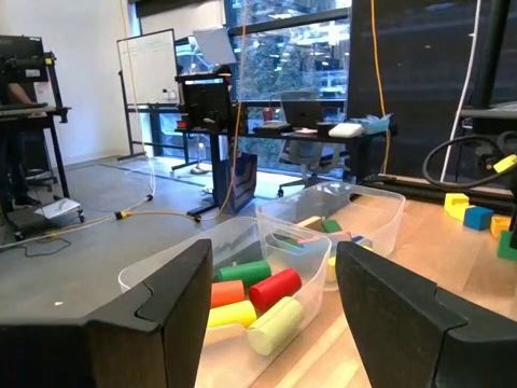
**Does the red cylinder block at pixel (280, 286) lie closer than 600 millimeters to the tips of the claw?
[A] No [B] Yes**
B

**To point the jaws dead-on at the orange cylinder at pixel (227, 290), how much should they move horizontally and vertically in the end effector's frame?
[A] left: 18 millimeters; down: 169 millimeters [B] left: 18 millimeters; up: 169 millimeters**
A

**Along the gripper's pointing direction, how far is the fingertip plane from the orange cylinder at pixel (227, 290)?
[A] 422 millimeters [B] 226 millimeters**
B

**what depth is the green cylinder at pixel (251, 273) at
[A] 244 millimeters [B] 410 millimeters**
B

